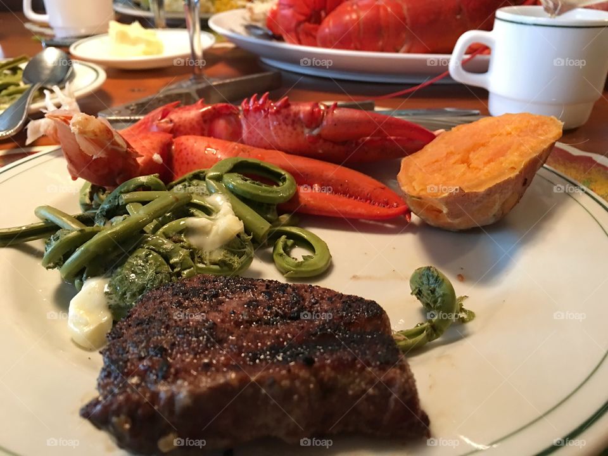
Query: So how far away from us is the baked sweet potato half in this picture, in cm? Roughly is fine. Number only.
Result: 32
